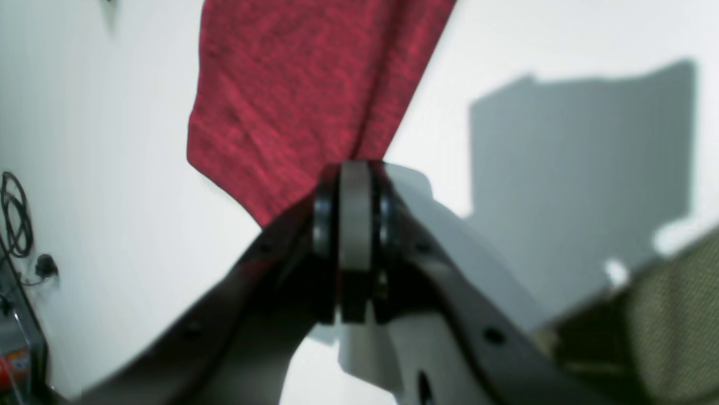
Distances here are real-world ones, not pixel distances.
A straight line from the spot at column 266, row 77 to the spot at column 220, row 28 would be 3.1 cm long.
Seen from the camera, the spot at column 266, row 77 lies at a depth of 15.3 cm.
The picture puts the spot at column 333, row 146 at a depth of 14.1 cm.
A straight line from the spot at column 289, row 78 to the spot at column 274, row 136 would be 2.4 cm long.
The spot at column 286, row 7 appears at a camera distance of 14.0 cm.
